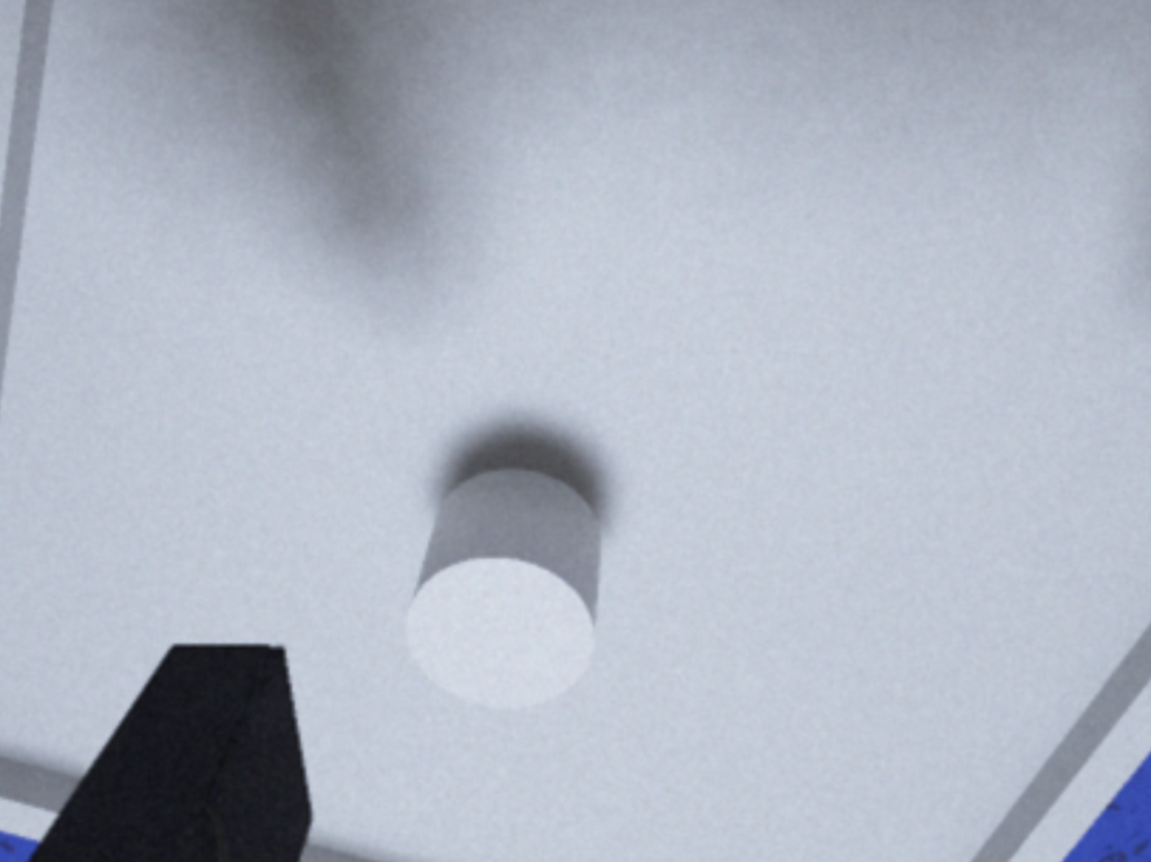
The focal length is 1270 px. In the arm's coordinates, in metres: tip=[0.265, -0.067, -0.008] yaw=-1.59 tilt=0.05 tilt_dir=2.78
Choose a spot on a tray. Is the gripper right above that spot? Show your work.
Tray: at (693, 293)
Spot straight below the gripper: (734, 400)
Error right in the image ~ -0.005 m
Error up in the image ~ 0.014 m
Image right, in the arm's axes = (cos(yaw), sin(yaw)) = (cos(-1.59), sin(-1.59)) = (-0.019, -1.000)
Image up, in the arm's axes = (-sin(yaw), cos(yaw)) = (1.000, -0.019)
Move = error right * image right + error up * image up = -0.005 * (-0.019, -1.000) + 0.014 * (1.000, -0.019) = (0.014, 0.005) m
New position = tip + move = (0.265, -0.067) + (0.014, 0.005) = (0.279, -0.062) m
Length of the move = sqrt(0.014**2 + 0.005**2) = 0.015 m
Lined up (within 0.02 m)? 0.015 < 0.02, so yes
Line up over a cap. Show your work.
Cap: at (508, 591)
Spot straight below the gripper: (734, 400)
Error right in the image ~ -0.026 m
Error up in the image ~ -0.014 m
Image right, in the arm's axes = (cos(yaw), sin(yaw)) = (cos(-1.59), sin(-1.59)) = (-0.019, -1.000)
Image up, in the arm's axes = (-sin(yaw), cos(yaw)) = (1.000, -0.019)
Move = error right * image right + error up * image up = -0.026 * (-0.019, -1.000) + (-0.014) * (1.000, -0.019) = (-0.014, 0.026) m
New position = tip + move = (0.265, -0.067) + (-0.014, 0.026) = (0.251, -0.041) m
Length of the move = sqrt((-0.014)**2 + 0.026**2) = 0.030 m
Already lined up (within 0.02 m)? 0.030 >= 0.02, so no
